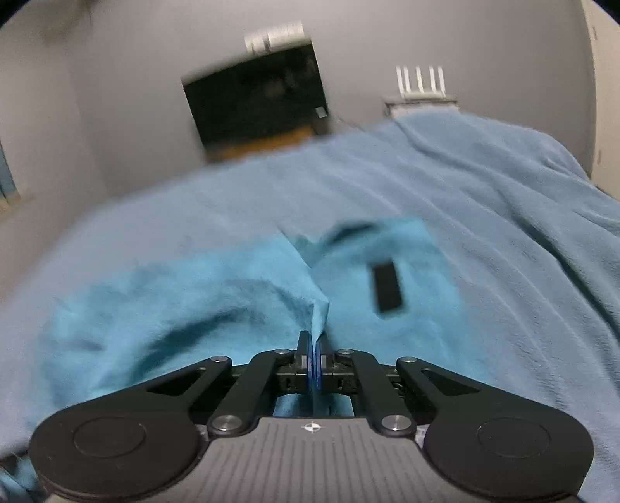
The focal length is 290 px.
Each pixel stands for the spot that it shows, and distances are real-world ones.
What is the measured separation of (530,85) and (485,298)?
2.162m

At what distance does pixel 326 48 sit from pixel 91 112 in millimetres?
2009

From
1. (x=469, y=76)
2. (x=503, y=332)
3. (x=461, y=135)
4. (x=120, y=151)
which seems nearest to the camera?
(x=503, y=332)

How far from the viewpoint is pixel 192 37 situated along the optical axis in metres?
1.368

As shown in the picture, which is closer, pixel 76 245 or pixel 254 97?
pixel 76 245

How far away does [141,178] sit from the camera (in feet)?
6.615

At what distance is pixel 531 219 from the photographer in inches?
11.28

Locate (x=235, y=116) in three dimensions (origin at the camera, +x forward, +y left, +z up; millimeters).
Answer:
(1546, 496, 928)

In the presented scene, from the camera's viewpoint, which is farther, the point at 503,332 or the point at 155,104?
the point at 155,104

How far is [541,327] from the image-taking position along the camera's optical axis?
205mm

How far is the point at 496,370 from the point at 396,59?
6.075 ft

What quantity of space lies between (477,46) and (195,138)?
2074 millimetres

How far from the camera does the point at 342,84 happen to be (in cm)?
152.3

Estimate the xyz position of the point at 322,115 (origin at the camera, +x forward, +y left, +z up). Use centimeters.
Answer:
(152.6, -3.3, 89.5)

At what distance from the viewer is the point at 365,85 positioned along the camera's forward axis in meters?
1.512

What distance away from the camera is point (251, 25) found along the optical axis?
1.339 m

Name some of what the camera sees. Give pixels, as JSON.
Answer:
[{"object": "black label", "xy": [387, 288]}, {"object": "pale blue blanket", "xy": [503, 216]}]

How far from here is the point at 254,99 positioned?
1.479 m
